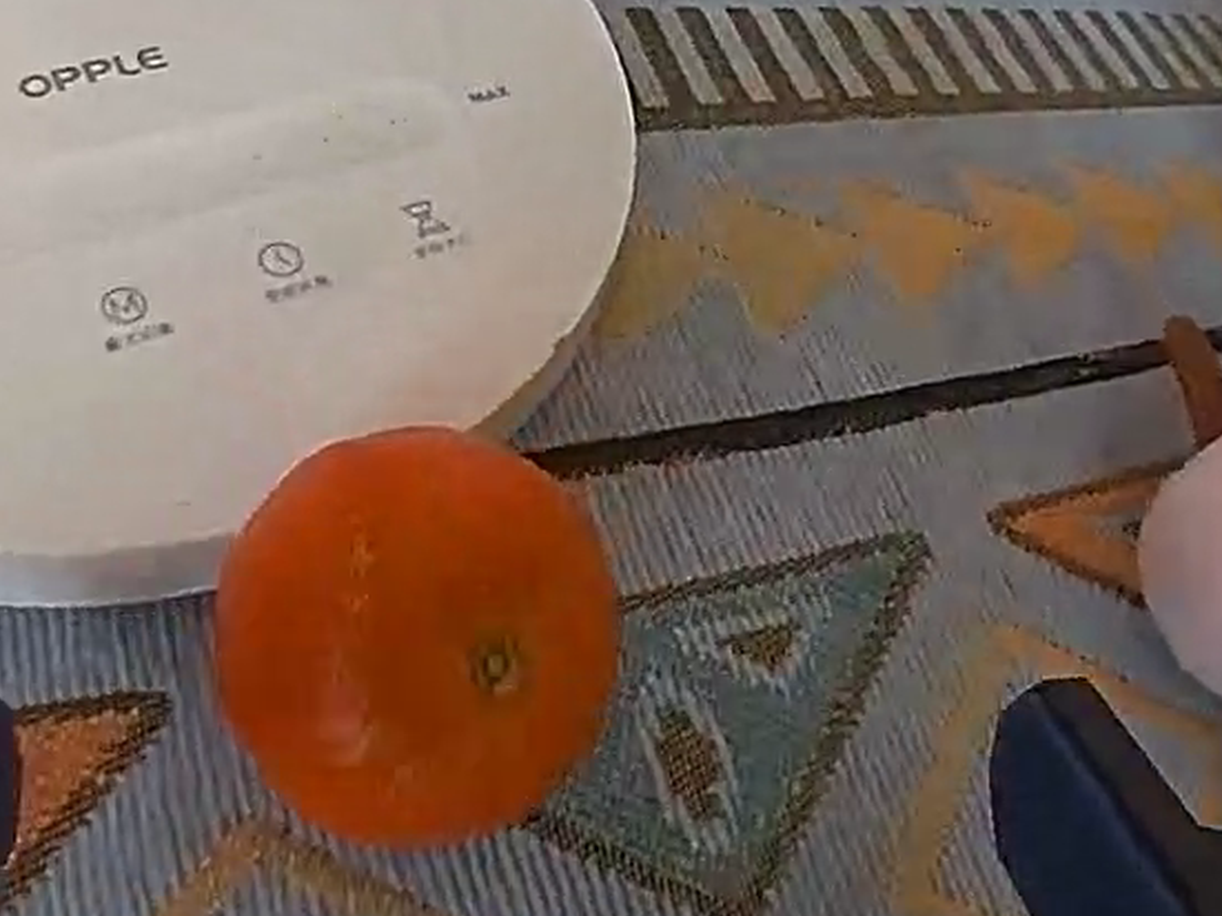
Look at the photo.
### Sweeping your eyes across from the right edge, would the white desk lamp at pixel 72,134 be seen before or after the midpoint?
After

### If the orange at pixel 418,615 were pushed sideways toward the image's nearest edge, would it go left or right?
Left

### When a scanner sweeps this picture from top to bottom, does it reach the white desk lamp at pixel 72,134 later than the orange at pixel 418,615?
No

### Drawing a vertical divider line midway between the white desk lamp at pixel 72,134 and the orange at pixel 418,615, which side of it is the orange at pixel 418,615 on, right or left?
Right

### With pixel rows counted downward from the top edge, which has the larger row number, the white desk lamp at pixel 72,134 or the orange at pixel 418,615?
The orange

